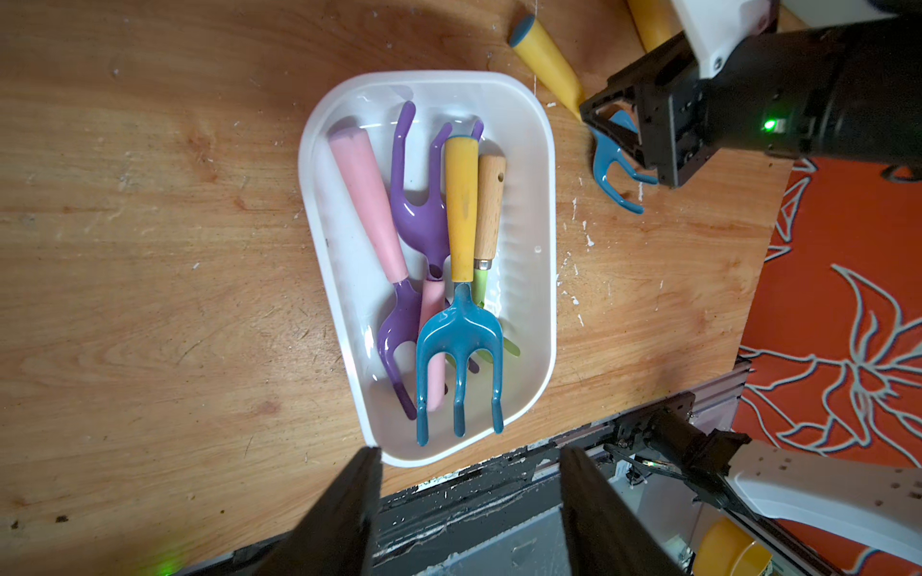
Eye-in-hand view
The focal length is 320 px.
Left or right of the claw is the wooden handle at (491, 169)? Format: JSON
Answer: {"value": "right"}
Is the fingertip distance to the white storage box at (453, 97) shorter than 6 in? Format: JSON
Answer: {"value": false}
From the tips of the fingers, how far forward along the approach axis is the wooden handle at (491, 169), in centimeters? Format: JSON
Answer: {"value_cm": 19.8}
